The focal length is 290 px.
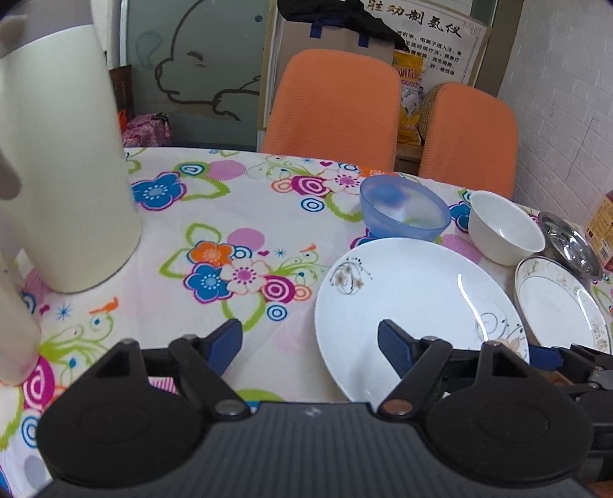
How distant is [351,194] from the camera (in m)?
0.35

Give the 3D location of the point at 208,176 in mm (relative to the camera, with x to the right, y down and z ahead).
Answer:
(-137, -100, 336)

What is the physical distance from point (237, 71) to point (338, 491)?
141.9 centimetres

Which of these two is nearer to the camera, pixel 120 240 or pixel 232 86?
pixel 120 240

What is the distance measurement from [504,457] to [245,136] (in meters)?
1.48

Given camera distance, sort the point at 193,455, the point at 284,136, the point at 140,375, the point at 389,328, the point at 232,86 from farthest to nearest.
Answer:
the point at 232,86, the point at 284,136, the point at 389,328, the point at 140,375, the point at 193,455

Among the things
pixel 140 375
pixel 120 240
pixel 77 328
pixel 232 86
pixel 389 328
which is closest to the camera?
pixel 140 375

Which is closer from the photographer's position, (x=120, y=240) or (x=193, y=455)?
(x=193, y=455)

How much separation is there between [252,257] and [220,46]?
125.5 centimetres

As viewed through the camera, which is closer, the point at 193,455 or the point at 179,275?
the point at 193,455

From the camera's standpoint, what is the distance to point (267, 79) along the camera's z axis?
3.395 ft

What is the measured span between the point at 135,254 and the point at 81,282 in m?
0.06

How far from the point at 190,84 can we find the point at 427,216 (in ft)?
4.39

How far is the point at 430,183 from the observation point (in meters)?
0.41

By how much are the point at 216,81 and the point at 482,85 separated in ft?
4.14

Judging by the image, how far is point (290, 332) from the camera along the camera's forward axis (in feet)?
0.66

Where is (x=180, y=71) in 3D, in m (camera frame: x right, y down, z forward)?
(-0.655, -0.882, 1.049)

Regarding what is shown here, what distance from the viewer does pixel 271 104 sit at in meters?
1.13

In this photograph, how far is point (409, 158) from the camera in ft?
3.38

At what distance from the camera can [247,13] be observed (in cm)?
88.1

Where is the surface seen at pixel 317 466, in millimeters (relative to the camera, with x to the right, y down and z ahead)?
(0, 39, 42)

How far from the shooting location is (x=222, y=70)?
1075 mm

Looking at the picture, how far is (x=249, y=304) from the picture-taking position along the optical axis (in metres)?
0.21
